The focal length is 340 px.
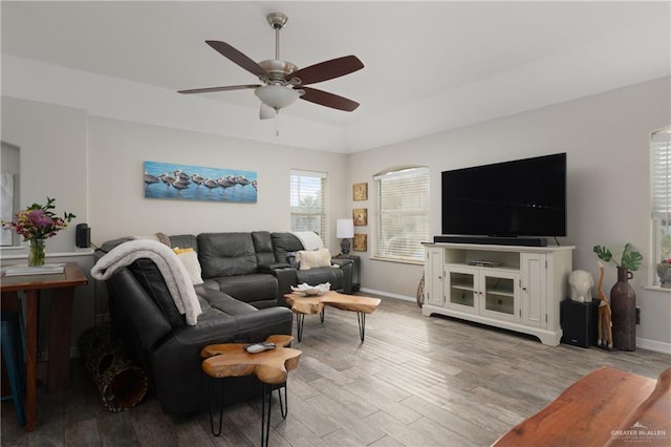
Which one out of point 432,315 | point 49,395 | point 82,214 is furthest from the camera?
point 432,315

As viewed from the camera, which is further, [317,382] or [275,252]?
[275,252]

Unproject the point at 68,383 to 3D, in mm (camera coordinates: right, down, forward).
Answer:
(-2017, 1209, 2598)

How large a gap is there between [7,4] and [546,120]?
5142 millimetres

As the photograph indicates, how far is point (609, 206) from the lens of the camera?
348cm

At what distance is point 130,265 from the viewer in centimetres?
215

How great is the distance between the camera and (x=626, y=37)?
3020 mm

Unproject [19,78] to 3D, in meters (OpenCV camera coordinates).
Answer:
(-3.24, -1.49, 3.52)

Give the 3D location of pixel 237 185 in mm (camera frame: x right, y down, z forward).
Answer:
(-1472, -575, 5160)

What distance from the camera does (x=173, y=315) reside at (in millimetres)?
2064

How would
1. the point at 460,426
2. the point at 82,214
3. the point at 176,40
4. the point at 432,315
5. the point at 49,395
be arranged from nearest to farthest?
the point at 460,426
the point at 49,395
the point at 176,40
the point at 82,214
the point at 432,315

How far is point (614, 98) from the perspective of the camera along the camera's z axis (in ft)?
11.3

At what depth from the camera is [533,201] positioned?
3.73m

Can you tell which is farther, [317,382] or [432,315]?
[432,315]

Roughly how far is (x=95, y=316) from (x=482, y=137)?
16.5ft

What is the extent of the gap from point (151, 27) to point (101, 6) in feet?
1.22

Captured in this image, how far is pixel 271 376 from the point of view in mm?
1753

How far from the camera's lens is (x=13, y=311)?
2.17 meters

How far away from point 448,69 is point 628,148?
1.93 m

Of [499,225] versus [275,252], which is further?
[275,252]

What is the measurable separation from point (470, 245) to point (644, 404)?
353 centimetres

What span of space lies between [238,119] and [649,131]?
4.82 meters

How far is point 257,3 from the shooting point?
2.63 m
